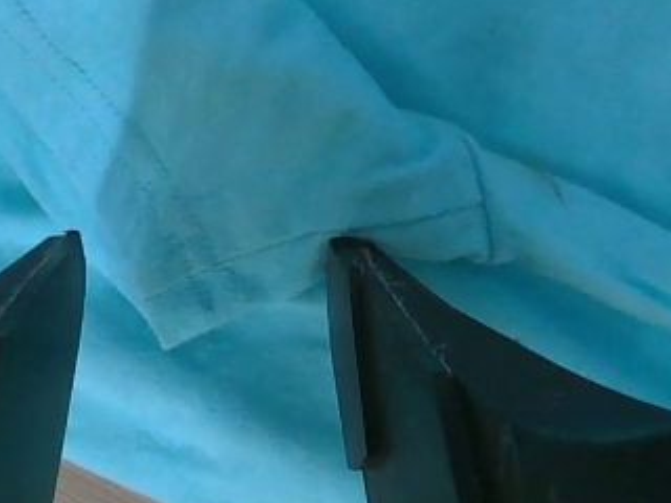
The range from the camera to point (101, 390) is 17.6cm.
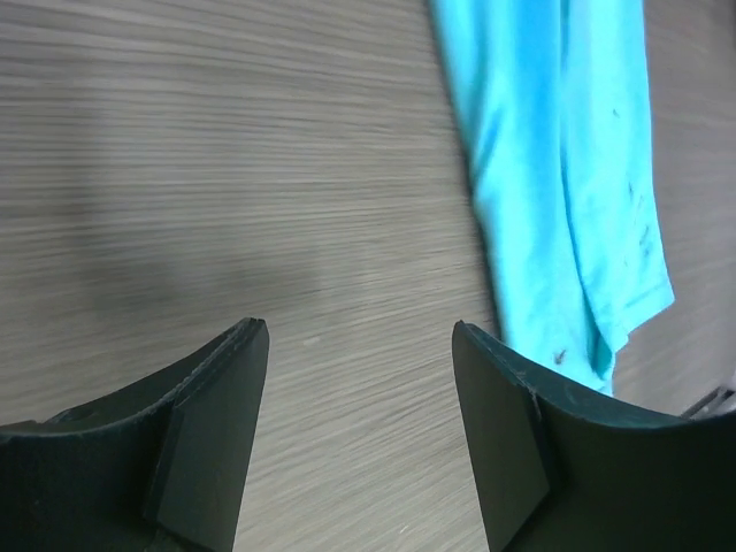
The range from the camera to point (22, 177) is 12.0cm.
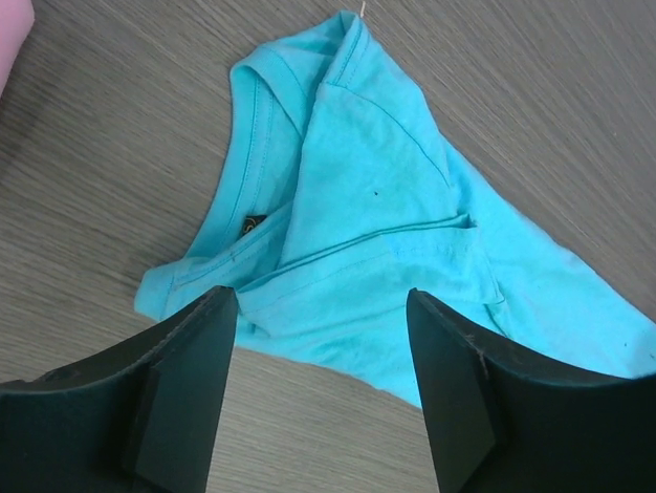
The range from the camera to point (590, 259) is 39.2cm.
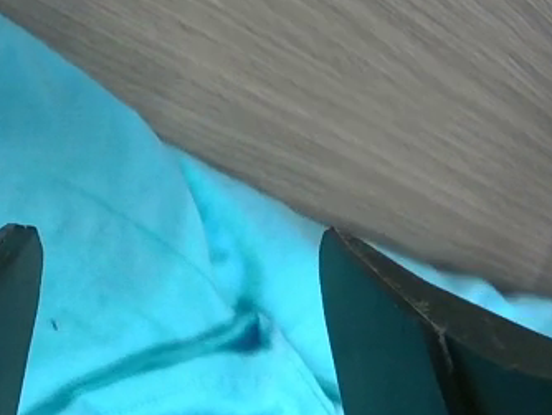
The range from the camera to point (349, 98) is 27.3cm.
